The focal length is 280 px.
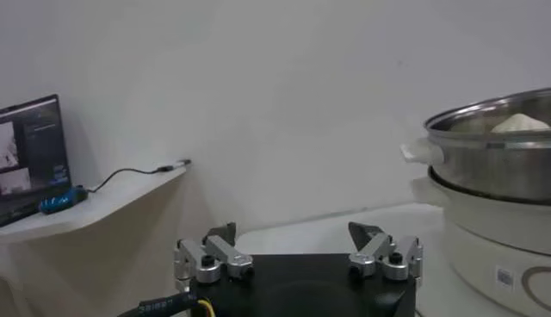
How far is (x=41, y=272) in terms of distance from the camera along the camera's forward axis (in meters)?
0.882

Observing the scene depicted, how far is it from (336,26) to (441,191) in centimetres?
43.2

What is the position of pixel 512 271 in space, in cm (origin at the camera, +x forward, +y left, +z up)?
(30.5, -25.6, -12.2)

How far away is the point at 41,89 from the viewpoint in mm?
750

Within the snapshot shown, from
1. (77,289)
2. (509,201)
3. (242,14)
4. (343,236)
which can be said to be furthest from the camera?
(77,289)

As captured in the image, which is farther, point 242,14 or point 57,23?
point 57,23

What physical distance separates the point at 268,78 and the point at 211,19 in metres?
0.191

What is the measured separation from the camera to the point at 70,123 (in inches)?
29.88

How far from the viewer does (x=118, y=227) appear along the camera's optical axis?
807 millimetres

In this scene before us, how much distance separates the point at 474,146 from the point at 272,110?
17.89 inches

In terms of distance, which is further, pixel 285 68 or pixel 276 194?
pixel 276 194

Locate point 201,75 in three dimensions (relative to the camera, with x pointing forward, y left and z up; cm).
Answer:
(68.8, 18.3, 20.5)

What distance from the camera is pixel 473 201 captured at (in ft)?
1.047

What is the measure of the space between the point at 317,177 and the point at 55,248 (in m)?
0.821

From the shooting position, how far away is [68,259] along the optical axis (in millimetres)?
856

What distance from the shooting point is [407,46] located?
0.616 metres

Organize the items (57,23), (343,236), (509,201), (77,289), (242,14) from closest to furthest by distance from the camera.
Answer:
(509,201), (343,236), (242,14), (57,23), (77,289)

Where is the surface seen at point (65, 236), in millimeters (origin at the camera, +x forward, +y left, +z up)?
(839, 635, -229)

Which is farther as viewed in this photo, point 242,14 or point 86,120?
point 86,120

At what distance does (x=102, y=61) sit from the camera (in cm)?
71.3

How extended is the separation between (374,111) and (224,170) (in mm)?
395

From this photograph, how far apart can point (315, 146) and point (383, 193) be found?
0.201 m

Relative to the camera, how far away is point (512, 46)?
1.930 feet
